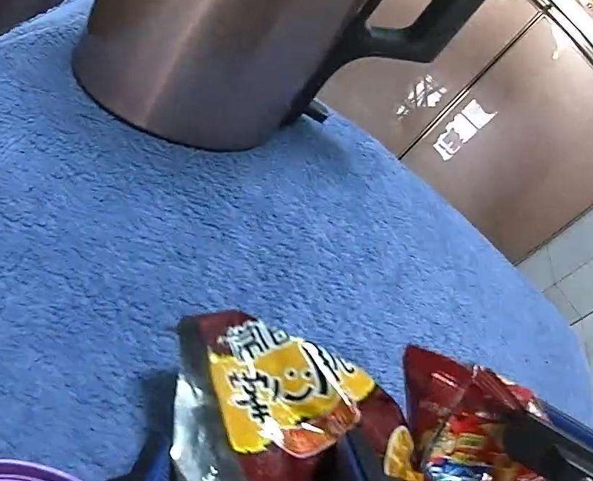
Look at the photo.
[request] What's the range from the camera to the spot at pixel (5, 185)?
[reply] About 15.6 centimetres
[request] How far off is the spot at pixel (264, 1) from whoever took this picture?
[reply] About 18.6 centimetres
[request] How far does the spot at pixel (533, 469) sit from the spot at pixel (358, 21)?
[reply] About 23.8 centimetres
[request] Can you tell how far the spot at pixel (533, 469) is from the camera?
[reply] About 12.8 centimetres
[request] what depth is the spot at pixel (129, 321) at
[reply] About 15.3 centimetres
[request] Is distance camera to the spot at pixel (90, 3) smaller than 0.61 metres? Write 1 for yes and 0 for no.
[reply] 1
